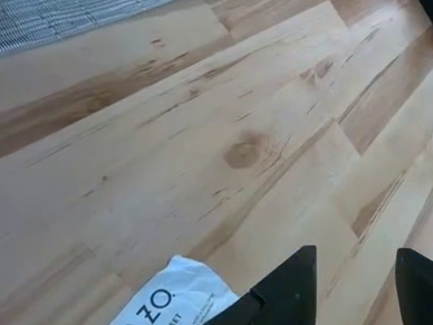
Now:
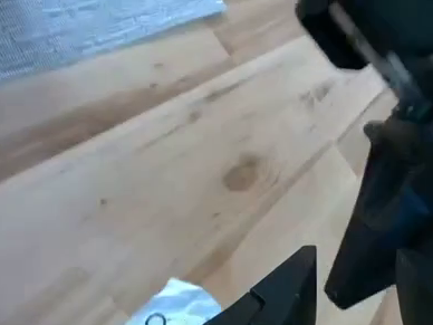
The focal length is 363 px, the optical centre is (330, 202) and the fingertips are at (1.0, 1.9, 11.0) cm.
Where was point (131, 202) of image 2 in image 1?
[132, 179]
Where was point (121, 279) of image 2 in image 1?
[125, 254]
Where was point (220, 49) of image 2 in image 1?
[218, 25]
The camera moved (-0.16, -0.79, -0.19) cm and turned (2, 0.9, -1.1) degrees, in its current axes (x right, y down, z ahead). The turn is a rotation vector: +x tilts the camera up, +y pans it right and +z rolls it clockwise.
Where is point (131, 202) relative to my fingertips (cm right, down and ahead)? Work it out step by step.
Same point in image 1: (132, 179)
Lens distortion: small
Without the rotation = (132, 179) rotated by (-2, -0.9, 1.1) degrees = (125, 188)
Shift in y = 188 − 202 = -14 px
Pixels from centre = 188 − 202 = -14 px
Depth = (focal length × move down − pixels from centre × move ahead) / shift = (363 × (-0.79) − (-14) × (-0.19)) / (-14) = (-286.77 − 2.66) / (-14) = -289.43 / (-14) = 20.7 cm
Right of the camera ≈ -11.5 cm
Down from the camera ≈ 0.0 cm
From the fingertips = (right, down, depth) − fingertips = (-11.5, 0.0, 20.7) − (1.0, 1.9, 11.0) = (-12.5, -1.9, 9.7) cm
Is that point where the fingertips would close? no
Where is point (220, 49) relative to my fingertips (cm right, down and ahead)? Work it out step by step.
Same point in image 1: (218, 25)
Lens distortion: small
Without the rotation = (218, 25) rotated by (-2, -0.9, 1.1) degrees = (217, 37)
Shift in y = 37 − 49 = -12 px
Pixels from centre = 37 − 202 = -165 px
Depth = (focal length × move down − pixels from centre × move ahead) / shift = (363 × (-0.79) − (-165) × (-0.19)) / (-12) = (-286.77 − 31.35) / (-12) = -318.12 / (-12) = 26.5 cm
Right of the camera = (x − centre x) × depth / focal length = (220 − 330) × 26.5 / 363 = -8.0 cm
Down from the camera = (y − centre y) × depth / focal length = (49 − 202) × 26.5 / 363 = -11.2 cm
From the fingertips = (right, down, depth) − fingertips = (-8.0, -11.2, 26.5) − (1.0, 1.9, 11.0) = (-9.0, -13.1, 15.5) cm
Is that point where the fingertips would close? no
